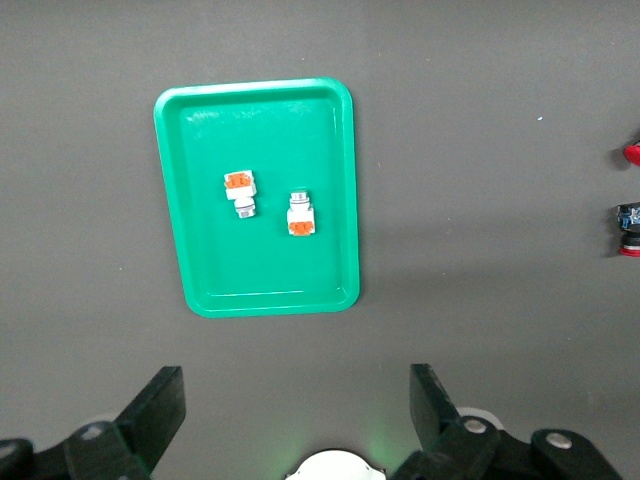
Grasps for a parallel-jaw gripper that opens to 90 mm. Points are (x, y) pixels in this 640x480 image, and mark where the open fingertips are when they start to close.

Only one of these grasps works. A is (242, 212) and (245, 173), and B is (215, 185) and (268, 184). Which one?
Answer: B

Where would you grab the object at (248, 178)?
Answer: [[224, 195], [264, 190]]

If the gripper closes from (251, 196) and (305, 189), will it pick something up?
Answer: No

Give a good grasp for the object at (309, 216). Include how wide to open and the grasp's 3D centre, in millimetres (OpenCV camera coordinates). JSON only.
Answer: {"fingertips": [[281, 211], [320, 210]], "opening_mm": 57, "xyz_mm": [-32, -48, 568]}

